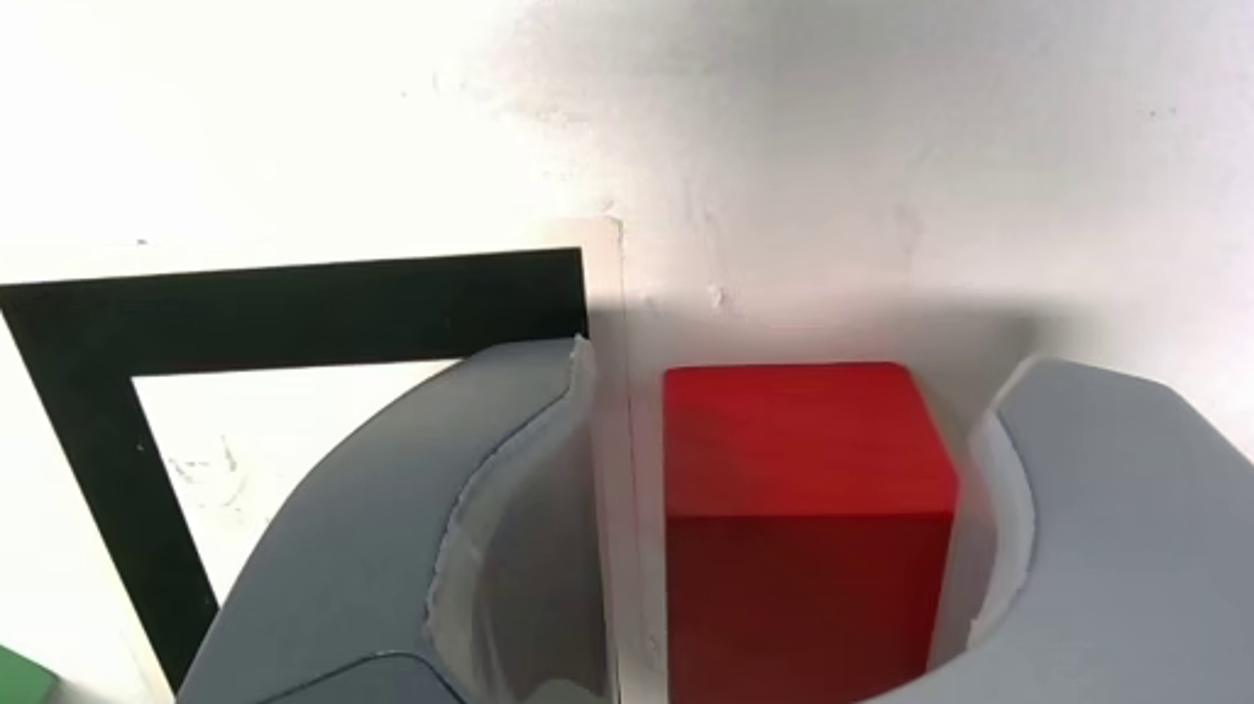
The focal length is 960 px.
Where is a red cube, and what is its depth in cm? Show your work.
Pixel: (810, 473)
Opposite edges: (665, 543), (949, 537)
Apparent size = √((949 - 665)² + (543 - 537)²) = 284 px
Real size ≈ 3.6 cm
Distance = focal length · real size / apparent size = 960 · 3.6 / 284 = 12.2 cm
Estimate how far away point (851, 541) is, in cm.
12.2
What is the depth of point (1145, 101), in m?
0.132
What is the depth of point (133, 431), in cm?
17.0
